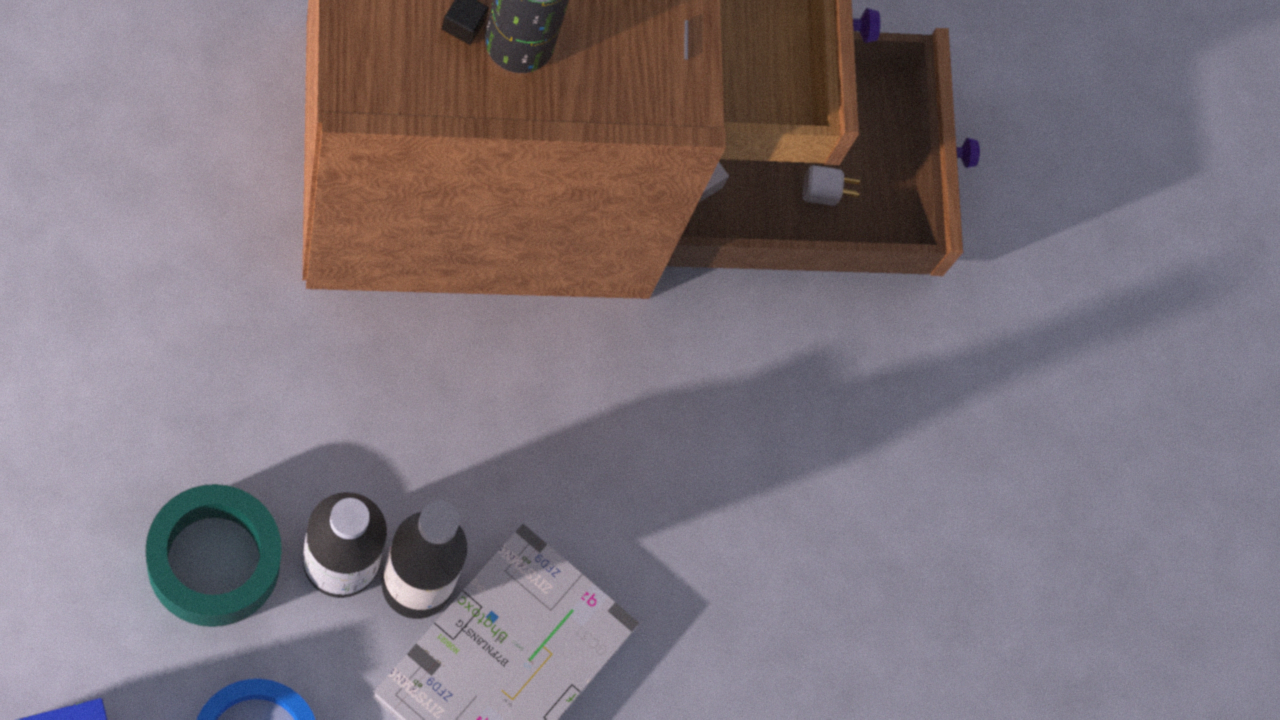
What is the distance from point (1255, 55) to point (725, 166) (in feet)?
1.786

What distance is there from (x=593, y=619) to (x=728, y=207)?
39.9 cm

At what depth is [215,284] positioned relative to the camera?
217.5 cm

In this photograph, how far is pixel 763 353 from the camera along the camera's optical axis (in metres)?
2.237

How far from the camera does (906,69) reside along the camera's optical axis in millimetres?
2322

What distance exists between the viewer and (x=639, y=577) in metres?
2.158

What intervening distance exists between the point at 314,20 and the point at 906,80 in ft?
1.959

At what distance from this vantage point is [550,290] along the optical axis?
2206 mm

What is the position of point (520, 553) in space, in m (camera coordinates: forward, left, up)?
(2.121, 0.101, -0.163)

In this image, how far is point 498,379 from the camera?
7.186 ft

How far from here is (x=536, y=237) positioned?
2076 mm

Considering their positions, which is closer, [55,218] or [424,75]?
[424,75]

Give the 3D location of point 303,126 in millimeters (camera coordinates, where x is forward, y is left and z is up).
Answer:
(2231, 299, 207)

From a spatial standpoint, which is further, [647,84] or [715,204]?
[715,204]

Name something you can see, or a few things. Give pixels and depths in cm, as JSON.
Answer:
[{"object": "plug", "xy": [826, 185], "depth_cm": 224.2}, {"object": "bottle", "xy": [424, 561], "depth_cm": 196.1}]

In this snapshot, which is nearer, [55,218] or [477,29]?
[477,29]

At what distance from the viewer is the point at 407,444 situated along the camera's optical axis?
2160 millimetres

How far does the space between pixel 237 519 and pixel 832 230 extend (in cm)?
59.0
